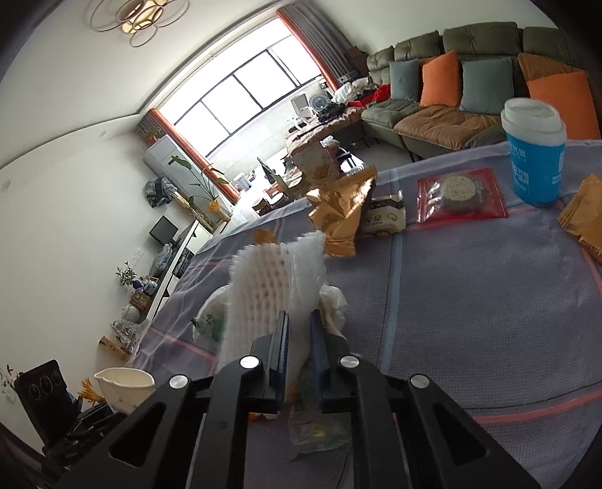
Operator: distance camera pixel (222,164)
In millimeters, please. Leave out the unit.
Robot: 4314
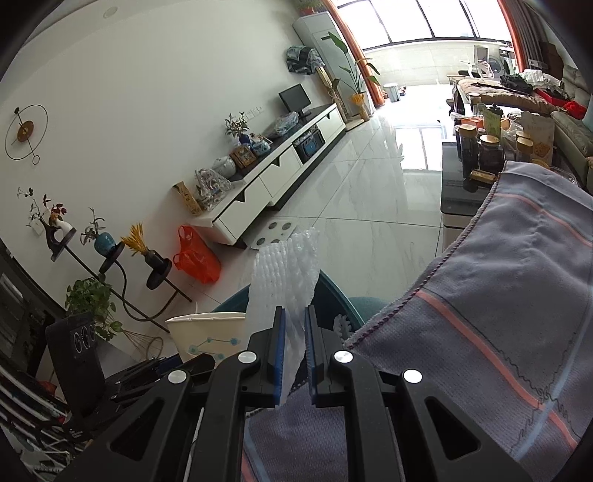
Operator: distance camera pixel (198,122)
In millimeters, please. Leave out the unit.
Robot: 1455
